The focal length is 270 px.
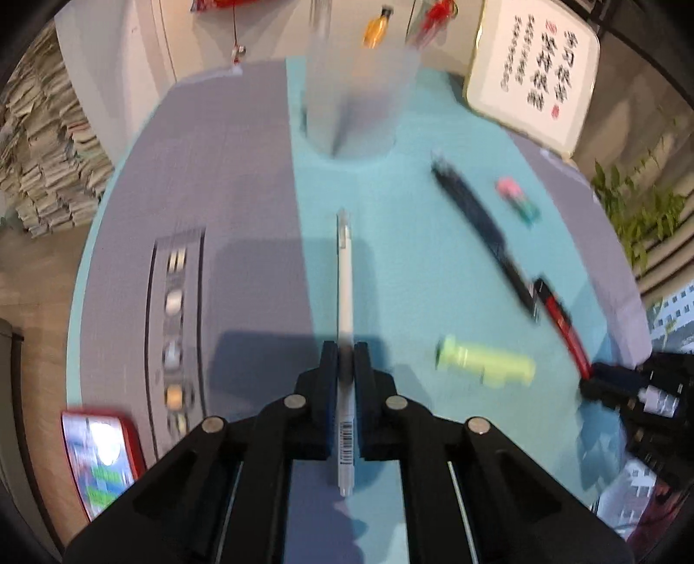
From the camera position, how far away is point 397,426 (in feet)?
0.23

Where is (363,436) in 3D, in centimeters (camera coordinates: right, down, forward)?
(0.4, 4.4, 6.7)

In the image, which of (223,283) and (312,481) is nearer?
(312,481)

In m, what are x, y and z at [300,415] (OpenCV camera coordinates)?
(-0.014, 0.040, 0.072)

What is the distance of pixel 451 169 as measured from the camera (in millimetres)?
194

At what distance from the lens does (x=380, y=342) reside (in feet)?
0.44

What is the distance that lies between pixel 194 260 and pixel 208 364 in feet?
0.21

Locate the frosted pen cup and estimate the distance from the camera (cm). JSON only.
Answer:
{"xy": [357, 100], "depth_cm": 13.7}

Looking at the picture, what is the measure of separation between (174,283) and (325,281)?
0.299 feet

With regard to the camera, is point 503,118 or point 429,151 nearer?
point 429,151

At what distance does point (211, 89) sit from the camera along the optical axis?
225 millimetres

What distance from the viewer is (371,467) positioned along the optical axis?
10.7cm

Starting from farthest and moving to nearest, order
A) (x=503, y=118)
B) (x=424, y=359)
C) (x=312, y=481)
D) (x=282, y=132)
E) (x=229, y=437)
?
(x=503, y=118), (x=282, y=132), (x=424, y=359), (x=312, y=481), (x=229, y=437)

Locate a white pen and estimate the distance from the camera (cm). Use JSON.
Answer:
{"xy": [345, 282], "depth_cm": 14.0}

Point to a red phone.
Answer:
(101,455)

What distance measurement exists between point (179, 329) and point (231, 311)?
3.3 centimetres

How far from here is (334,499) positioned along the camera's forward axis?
98mm

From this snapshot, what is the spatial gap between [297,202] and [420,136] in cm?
13.7

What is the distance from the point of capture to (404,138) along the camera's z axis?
8.14 inches

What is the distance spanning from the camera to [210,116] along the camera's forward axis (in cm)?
19.9
